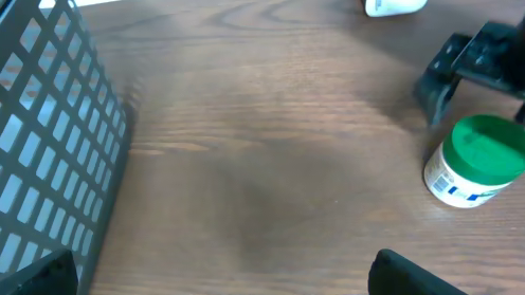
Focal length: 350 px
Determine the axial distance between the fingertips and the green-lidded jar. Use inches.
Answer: 7.7 in
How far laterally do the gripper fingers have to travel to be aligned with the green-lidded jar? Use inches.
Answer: right 9.2 in
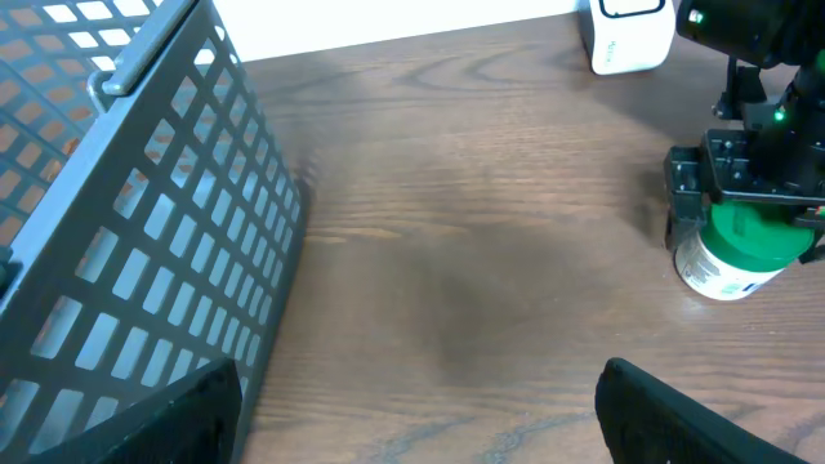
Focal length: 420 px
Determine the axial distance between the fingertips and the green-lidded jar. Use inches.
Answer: 7.5 in
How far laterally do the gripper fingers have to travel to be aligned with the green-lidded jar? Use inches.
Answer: right 9.3 in
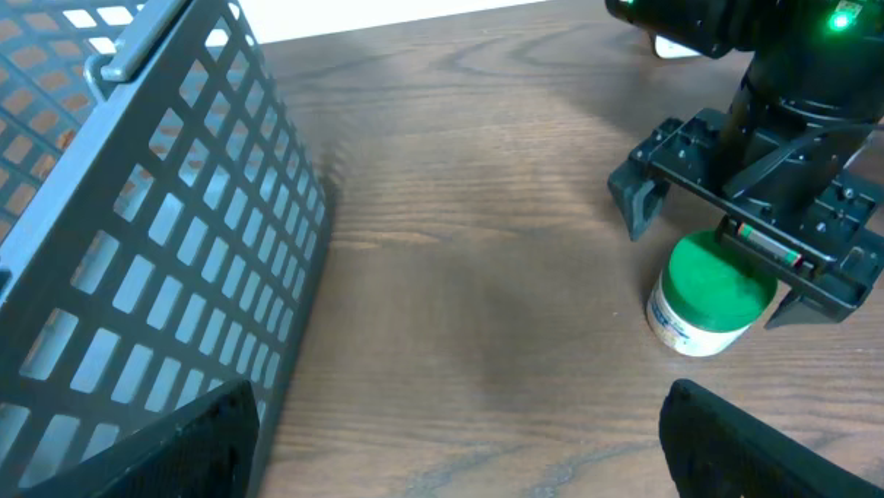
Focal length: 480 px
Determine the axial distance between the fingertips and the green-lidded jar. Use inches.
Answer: 7.1 in
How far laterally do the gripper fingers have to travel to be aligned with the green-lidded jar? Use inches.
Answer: right 6.4 in
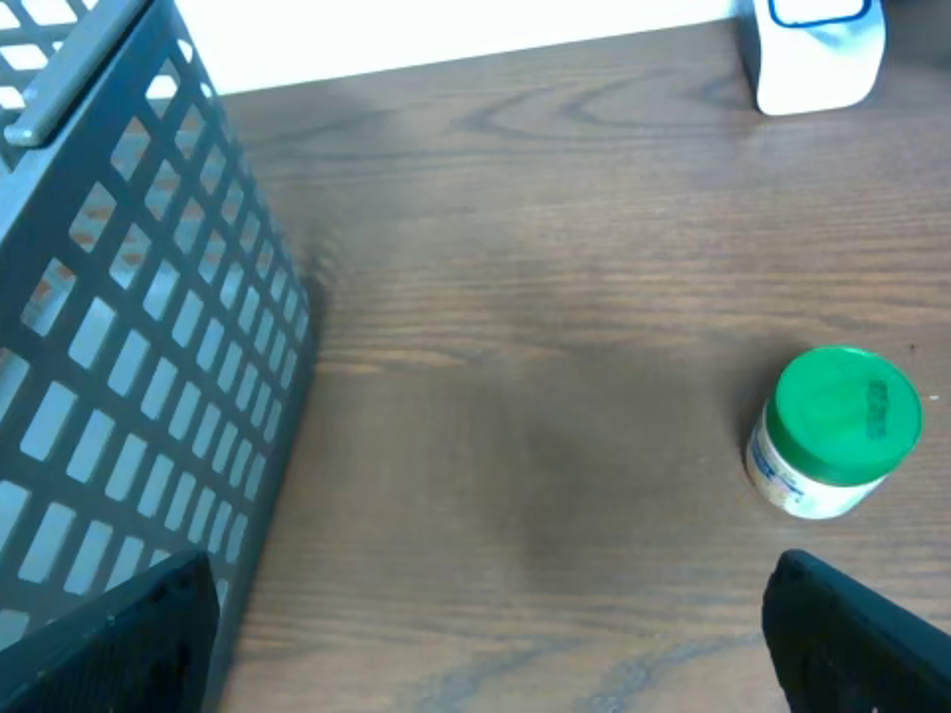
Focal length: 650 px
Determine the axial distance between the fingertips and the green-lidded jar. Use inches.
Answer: 7.1 in
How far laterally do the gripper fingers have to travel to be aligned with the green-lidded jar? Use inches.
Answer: right 6.4 in
